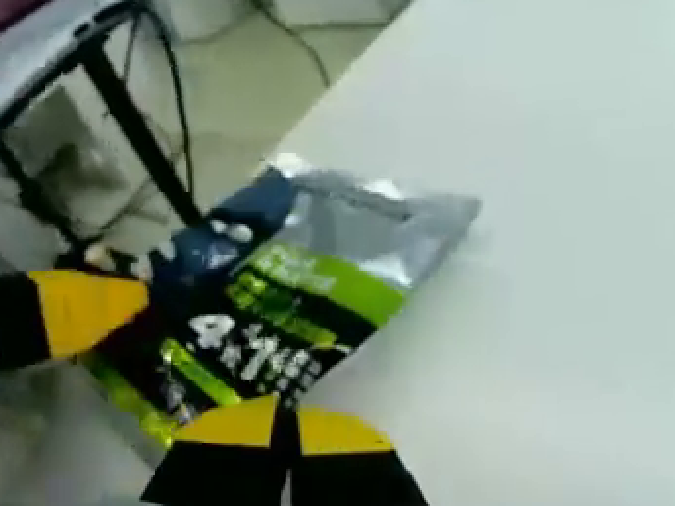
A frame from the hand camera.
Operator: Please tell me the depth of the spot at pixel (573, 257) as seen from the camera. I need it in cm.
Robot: 17.2cm.
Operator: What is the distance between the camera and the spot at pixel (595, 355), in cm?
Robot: 14.1cm.
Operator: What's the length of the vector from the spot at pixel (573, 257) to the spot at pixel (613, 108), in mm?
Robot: 139mm.
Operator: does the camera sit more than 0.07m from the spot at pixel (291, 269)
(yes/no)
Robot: Yes.
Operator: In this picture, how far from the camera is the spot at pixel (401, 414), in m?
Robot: 0.150m.
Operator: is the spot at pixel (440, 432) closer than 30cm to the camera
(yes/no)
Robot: Yes.
